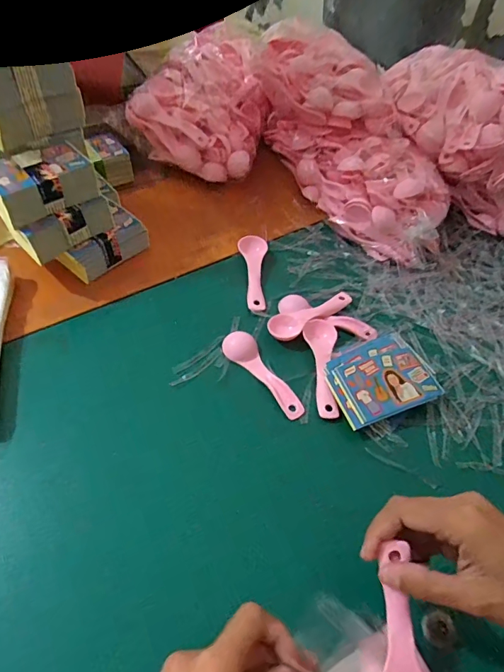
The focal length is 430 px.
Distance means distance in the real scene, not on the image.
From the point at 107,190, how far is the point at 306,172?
0.271 metres

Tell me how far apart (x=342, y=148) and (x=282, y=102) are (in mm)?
102

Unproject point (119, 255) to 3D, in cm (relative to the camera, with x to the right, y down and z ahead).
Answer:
(-15.3, -9.2, 49.6)

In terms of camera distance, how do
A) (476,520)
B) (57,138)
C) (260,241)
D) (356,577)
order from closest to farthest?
(476,520) → (356,577) → (57,138) → (260,241)

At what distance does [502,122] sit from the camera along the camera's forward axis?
545mm

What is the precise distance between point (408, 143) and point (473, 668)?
22.58 inches

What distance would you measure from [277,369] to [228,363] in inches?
1.99

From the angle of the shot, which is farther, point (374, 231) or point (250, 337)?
point (374, 231)

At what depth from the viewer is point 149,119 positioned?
583mm

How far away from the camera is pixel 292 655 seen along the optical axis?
0.849 ft

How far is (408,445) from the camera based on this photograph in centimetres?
40.3

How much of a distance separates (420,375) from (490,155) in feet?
1.051

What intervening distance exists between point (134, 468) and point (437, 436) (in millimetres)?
287

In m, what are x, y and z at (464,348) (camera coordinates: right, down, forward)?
(0.239, 0.014, 0.486)

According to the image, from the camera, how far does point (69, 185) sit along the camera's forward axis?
1.405 feet

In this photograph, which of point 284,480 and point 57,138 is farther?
point 57,138

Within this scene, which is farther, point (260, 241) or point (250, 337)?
point (260, 241)

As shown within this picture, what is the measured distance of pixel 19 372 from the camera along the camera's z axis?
0.406m

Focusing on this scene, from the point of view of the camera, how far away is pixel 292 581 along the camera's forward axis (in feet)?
1.200

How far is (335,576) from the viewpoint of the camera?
0.360 meters

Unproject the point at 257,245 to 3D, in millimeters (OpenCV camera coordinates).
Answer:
(7, -112, 534)

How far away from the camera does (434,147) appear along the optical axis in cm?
58.5

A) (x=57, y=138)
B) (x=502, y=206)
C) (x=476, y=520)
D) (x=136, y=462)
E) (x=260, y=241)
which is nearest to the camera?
(x=476, y=520)
